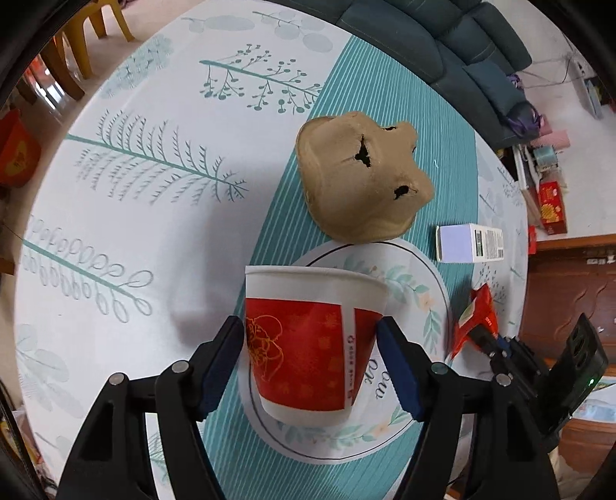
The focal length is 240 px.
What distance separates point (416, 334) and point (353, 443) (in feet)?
0.340

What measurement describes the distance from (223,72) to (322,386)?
20.5 centimetres

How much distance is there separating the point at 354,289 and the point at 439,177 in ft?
0.557

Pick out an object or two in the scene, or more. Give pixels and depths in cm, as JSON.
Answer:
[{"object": "rough moulded-pulp tray", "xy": [362, 181], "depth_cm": 12.0}, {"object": "smooth printed tablecloth", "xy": [154, 215], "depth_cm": 10.9}, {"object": "matt paper cup", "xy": [308, 339], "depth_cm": 9.1}]

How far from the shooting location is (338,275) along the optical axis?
0.307 ft

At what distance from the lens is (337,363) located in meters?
0.092

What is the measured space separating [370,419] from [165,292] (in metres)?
0.171

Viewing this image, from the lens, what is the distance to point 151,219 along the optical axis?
10.8 centimetres

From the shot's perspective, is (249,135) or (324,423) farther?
(249,135)

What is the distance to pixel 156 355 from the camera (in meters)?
0.105

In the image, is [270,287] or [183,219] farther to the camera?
[183,219]

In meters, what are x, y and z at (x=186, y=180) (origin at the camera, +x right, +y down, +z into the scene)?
(-0.069, -0.045, 0.116)

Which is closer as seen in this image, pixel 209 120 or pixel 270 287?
pixel 270 287

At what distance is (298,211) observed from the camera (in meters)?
0.140

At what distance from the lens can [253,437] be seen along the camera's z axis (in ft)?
0.393

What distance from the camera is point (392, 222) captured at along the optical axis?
0.135 meters

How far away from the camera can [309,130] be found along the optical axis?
0.466ft

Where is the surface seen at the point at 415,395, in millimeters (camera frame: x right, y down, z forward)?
(36, 45, 64)
